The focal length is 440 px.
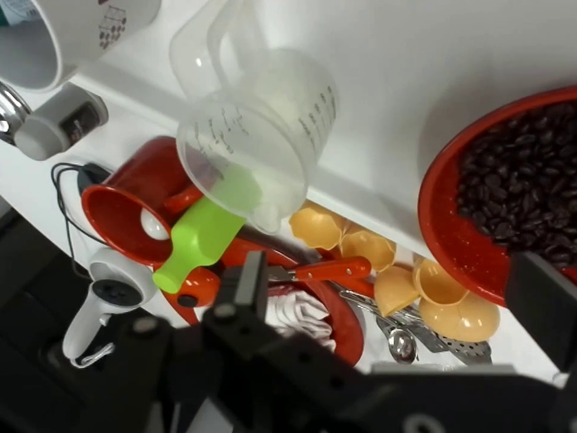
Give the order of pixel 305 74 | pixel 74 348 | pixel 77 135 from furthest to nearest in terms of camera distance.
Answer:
1. pixel 74 348
2. pixel 77 135
3. pixel 305 74

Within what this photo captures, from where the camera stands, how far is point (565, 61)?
22.6cm

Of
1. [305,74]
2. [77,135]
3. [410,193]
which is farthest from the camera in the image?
[77,135]

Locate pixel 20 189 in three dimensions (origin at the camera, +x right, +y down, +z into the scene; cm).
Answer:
(-34.1, -3.4, 57.2)

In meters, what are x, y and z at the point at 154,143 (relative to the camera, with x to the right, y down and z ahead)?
(-0.118, -0.065, 0.394)

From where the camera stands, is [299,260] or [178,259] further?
[299,260]

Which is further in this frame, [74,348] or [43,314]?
[43,314]

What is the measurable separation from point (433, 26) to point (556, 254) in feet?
0.511

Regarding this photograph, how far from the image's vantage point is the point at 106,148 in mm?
443

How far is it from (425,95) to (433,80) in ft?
0.035

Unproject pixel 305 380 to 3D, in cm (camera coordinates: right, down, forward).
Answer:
(0.3, 3.2, 8.4)

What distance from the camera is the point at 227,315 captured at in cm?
11.2

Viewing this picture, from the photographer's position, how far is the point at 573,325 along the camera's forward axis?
0.380 ft

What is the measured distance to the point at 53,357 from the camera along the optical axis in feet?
2.898

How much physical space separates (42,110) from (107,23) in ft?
0.493

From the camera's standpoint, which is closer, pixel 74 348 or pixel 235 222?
pixel 235 222

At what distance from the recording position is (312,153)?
249 millimetres

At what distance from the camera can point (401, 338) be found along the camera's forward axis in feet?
1.456

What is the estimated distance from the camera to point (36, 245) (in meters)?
0.931

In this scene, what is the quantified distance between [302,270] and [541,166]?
21.5cm

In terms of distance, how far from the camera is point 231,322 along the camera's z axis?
0.365ft

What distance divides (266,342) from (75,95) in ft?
1.205

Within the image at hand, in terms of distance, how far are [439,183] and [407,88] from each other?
6.3 cm
